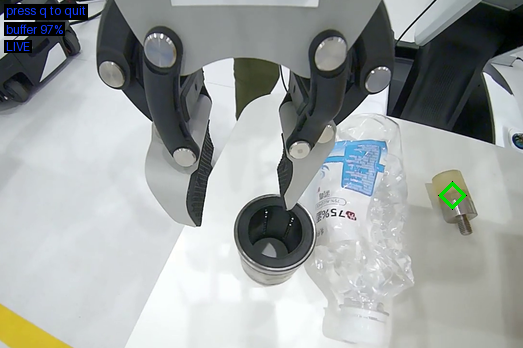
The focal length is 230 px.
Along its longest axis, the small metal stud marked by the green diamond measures 2.4 inches.
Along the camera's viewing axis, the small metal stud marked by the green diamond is 8.3 inches out.
